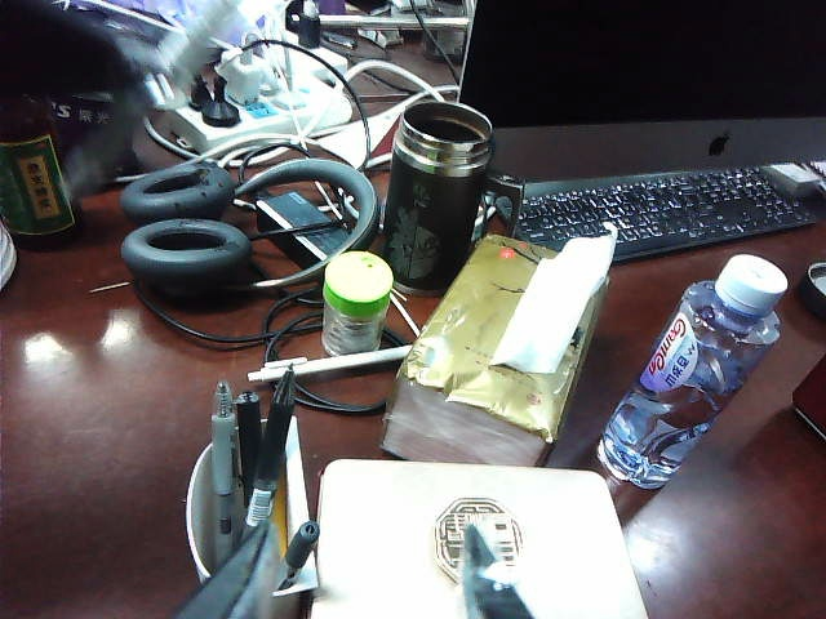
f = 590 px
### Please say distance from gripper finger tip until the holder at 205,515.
Distance is 22.0 cm.

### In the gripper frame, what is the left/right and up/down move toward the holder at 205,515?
It's 9.7 cm to the left and 15.2 cm down.

